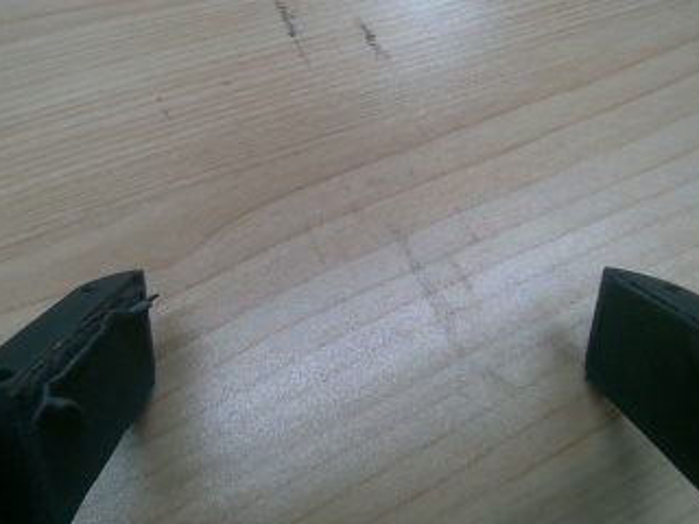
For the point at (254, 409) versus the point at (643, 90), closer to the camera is the point at (254, 409).
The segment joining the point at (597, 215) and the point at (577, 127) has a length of 2.7 cm.
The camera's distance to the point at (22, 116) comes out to 12.5 cm.
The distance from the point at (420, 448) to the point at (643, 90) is 11.6 cm.
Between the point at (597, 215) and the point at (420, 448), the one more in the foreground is the point at (420, 448).
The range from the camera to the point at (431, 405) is 9.7 cm.
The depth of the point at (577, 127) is 13.0 cm.
